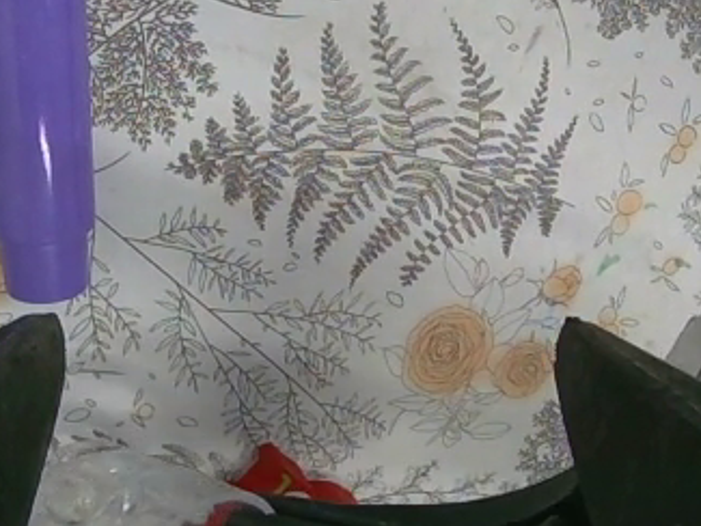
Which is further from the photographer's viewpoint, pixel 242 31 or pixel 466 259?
pixel 466 259

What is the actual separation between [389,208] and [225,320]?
0.072 meters

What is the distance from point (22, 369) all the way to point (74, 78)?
122 millimetres

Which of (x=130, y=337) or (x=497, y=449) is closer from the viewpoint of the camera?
(x=130, y=337)

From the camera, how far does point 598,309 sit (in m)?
0.368

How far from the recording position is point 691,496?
0.099m

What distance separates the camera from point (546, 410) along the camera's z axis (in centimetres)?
37.7

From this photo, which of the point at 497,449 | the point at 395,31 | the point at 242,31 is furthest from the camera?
the point at 497,449

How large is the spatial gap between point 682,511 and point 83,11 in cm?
19.5

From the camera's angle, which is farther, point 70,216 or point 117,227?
point 117,227

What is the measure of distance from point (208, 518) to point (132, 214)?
0.382 ft

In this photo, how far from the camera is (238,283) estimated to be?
297 millimetres

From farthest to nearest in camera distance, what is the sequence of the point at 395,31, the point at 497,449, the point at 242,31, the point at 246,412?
the point at 497,449 → the point at 246,412 → the point at 395,31 → the point at 242,31

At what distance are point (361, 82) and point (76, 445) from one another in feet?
0.520

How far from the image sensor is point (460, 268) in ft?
1.089

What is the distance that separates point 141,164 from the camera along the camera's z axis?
26.9cm

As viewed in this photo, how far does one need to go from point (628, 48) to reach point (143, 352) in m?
0.215

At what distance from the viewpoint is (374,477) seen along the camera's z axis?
0.352 metres

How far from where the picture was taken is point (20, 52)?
0.705 ft

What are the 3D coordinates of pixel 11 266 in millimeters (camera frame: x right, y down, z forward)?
(-98, 1, 240)

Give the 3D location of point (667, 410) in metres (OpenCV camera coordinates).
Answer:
(0.039, 0.018, 0.105)

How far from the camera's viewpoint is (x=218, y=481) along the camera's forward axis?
0.319 meters

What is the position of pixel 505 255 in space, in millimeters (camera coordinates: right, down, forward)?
(61, -3, 338)
